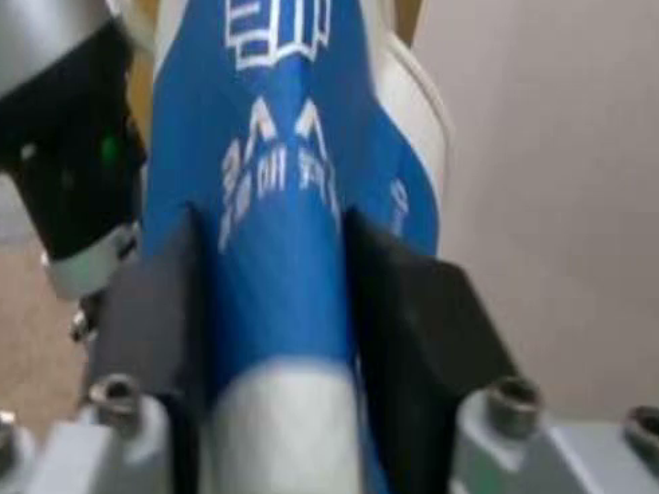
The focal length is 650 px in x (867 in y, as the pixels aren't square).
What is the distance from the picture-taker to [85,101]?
0.189 meters

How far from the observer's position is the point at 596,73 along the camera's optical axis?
0.812 metres

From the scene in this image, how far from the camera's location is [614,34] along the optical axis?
798mm

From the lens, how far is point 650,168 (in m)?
0.794

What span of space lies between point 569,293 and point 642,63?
8.38 inches

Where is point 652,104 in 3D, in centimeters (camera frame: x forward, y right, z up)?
(78.4, 34.8, 11.7)

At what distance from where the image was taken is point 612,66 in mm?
803

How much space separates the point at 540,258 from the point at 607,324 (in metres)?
0.094

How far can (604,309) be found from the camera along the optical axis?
32.95 inches

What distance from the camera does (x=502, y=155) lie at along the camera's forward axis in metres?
0.881

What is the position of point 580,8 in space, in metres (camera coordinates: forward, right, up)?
(0.814, 0.283, 0.206)

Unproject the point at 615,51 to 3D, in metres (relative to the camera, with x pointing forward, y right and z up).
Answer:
(0.800, 0.315, 0.165)

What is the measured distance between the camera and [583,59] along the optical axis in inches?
32.23

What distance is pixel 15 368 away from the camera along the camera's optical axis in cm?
77.1
